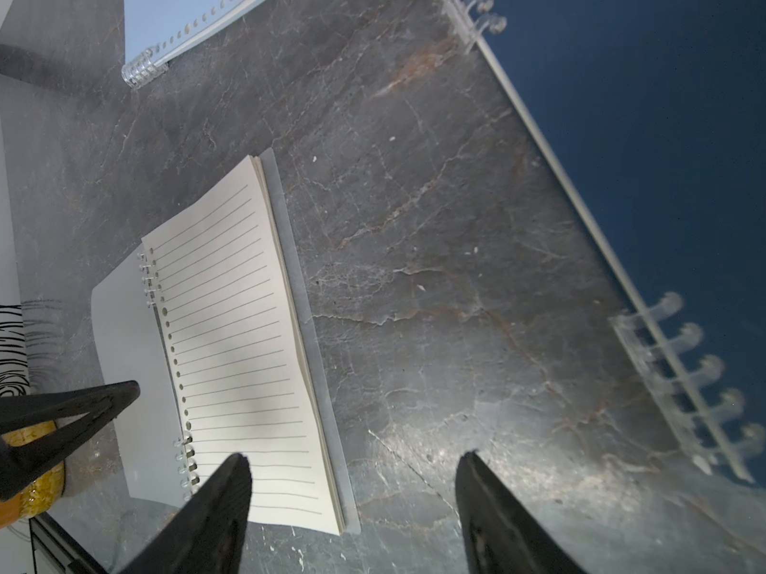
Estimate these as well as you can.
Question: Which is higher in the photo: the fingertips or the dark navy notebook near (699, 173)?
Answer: the dark navy notebook near (699, 173)

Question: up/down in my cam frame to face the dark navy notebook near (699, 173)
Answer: up

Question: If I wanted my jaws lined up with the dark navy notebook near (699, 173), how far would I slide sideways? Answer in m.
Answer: right: 0.101 m

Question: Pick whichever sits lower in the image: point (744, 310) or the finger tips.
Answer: the finger tips

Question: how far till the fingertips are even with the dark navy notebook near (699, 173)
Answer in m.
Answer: 0.036 m

